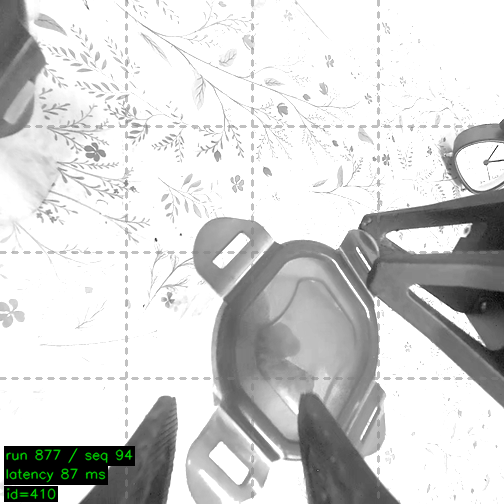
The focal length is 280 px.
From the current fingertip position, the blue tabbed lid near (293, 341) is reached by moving 0.02 m to the right, 0.00 m up and 0.03 m forward.
